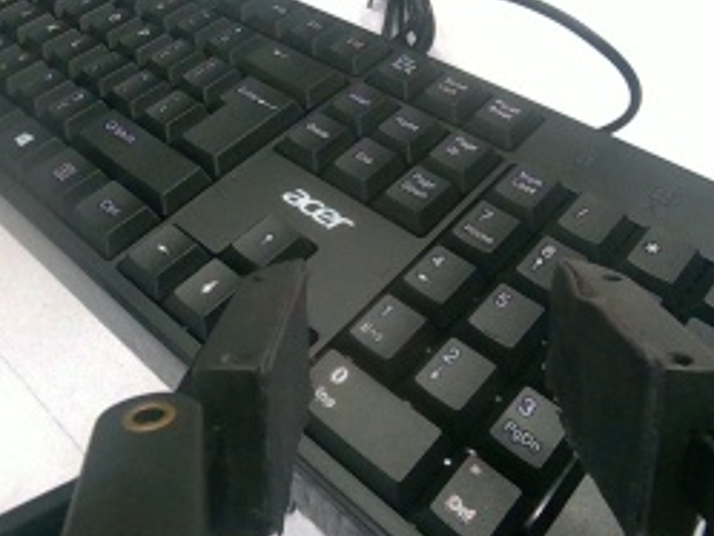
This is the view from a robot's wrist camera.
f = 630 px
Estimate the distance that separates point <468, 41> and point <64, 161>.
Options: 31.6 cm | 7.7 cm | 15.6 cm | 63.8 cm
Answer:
15.6 cm
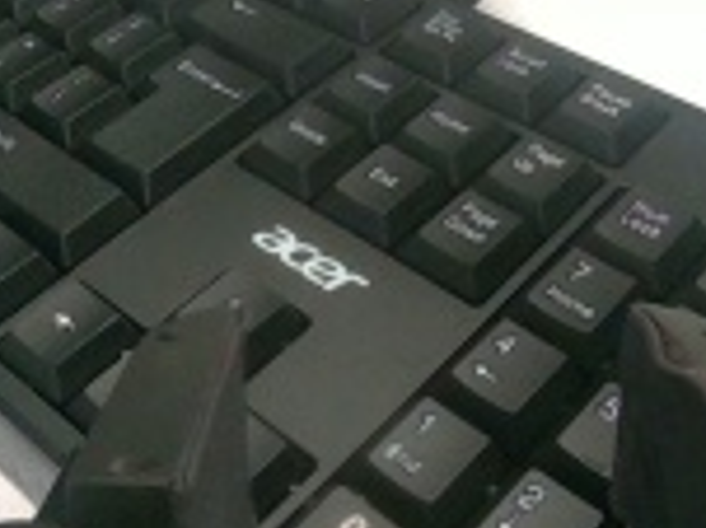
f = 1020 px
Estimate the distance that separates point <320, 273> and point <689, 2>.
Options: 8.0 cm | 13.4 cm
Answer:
13.4 cm
